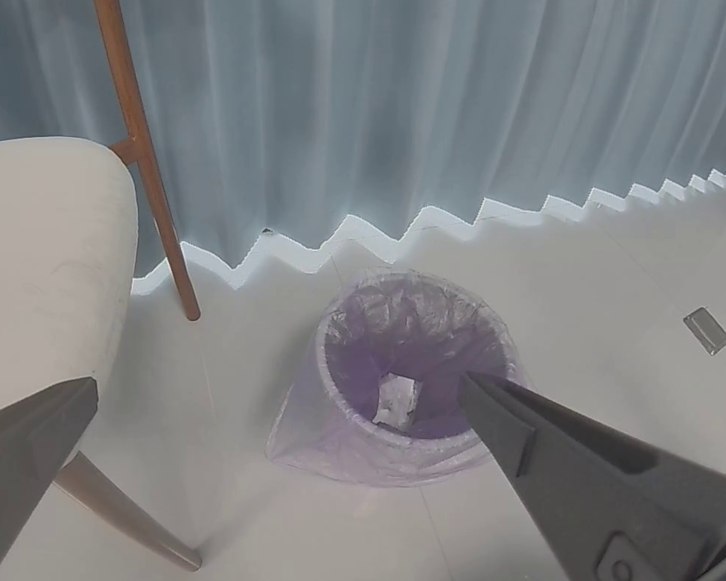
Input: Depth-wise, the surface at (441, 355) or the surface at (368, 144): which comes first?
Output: the surface at (441, 355)
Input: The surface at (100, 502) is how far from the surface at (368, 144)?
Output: ~0.739 m
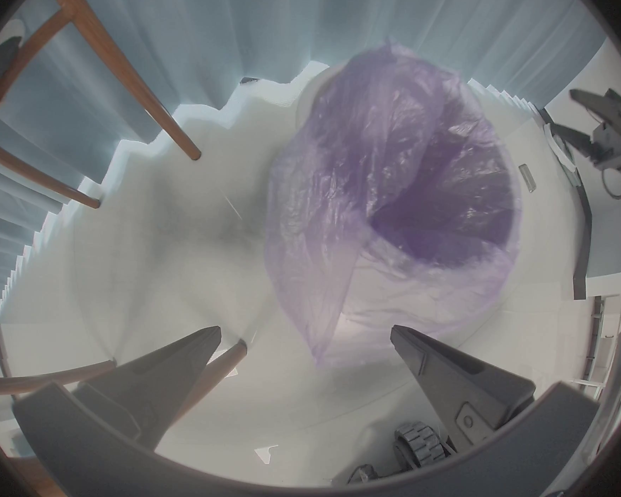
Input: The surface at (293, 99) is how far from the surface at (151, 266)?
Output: ~0.543 m
